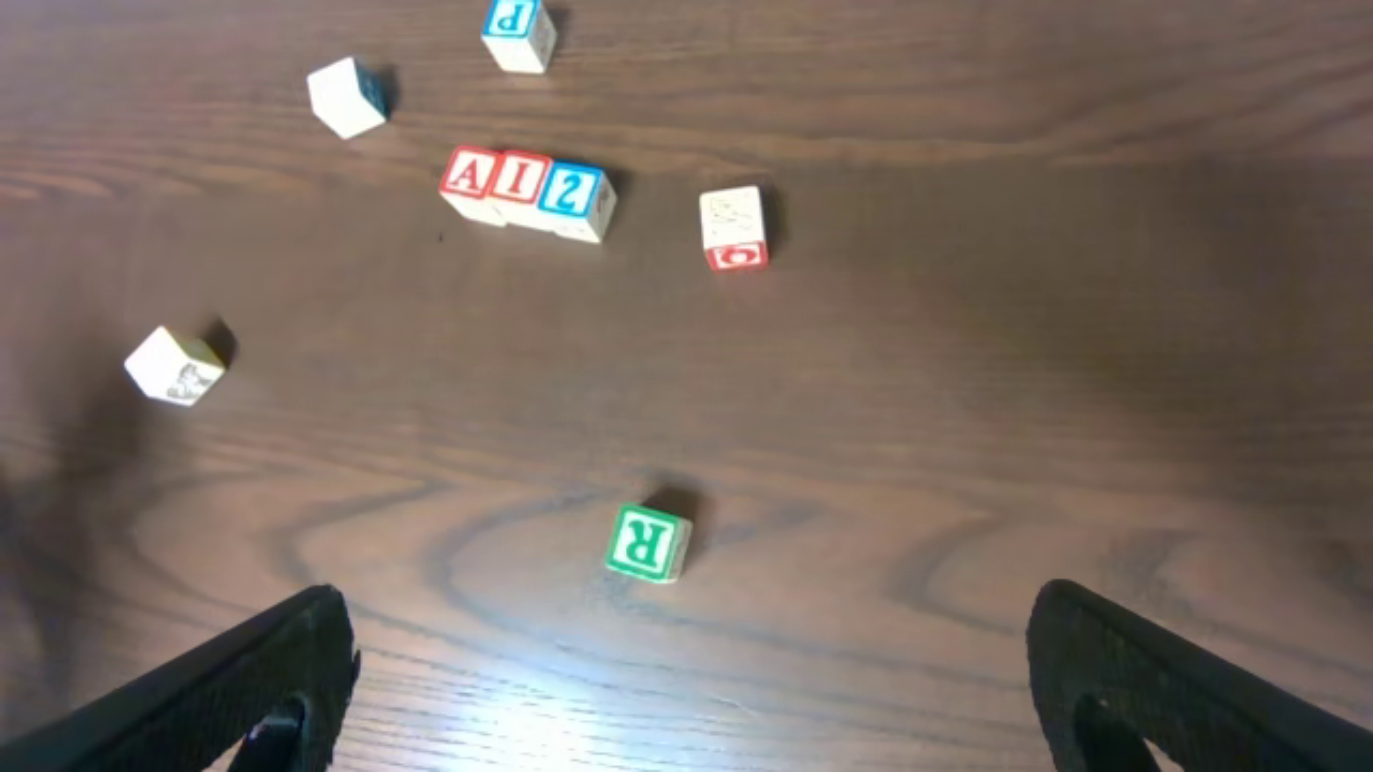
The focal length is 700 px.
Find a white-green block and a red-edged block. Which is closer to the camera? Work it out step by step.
White-green block: pixel (176, 367), depth ≈ 38.8 cm
Red-edged block: pixel (734, 226), depth ≈ 34.3 cm
Depths: 34.3 < 38.8
Closer to the camera: red-edged block
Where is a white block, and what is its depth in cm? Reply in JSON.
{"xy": [346, 97], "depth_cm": 41.2}
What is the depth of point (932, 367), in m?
0.337
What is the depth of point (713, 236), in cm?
34.4
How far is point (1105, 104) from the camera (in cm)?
35.3
